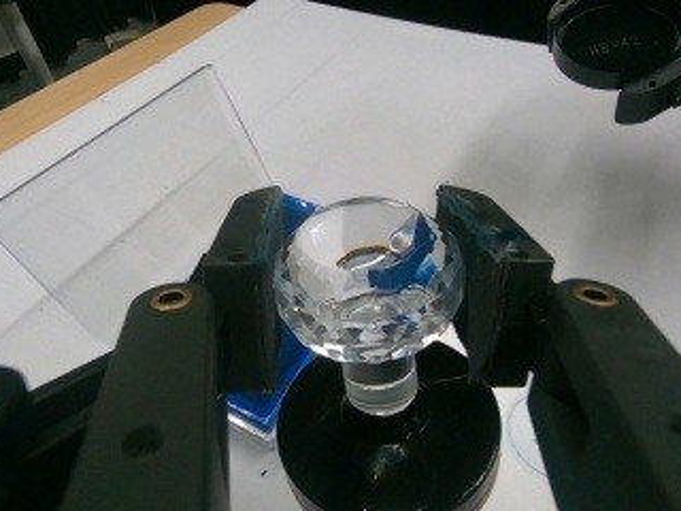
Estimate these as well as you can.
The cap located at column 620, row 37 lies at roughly 0.203 meters from the camera.
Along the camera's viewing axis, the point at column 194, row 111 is 0.245 meters out.
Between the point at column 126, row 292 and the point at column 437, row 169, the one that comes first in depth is the point at column 126, row 292.
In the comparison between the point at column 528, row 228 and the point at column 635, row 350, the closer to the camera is the point at column 635, row 350.
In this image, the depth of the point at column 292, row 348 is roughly 0.218 meters.
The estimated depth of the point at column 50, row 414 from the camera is 0.068 meters.
